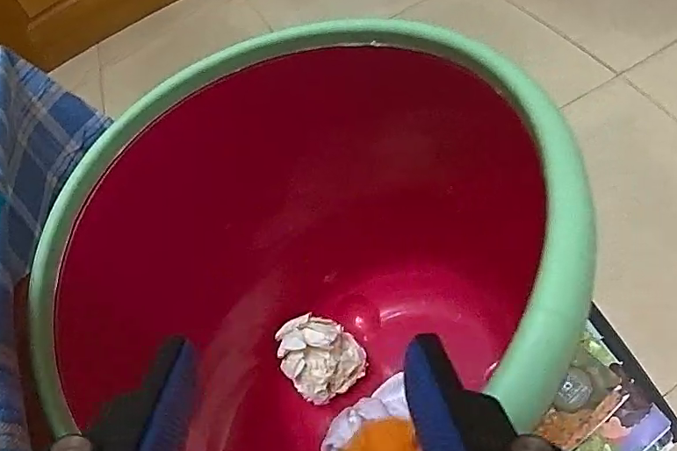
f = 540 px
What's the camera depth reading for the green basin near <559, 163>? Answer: 14.8 cm
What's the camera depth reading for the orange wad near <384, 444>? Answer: 30.9 cm
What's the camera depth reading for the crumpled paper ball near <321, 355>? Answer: 38.4 cm
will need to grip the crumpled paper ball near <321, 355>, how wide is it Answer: 6.9 cm
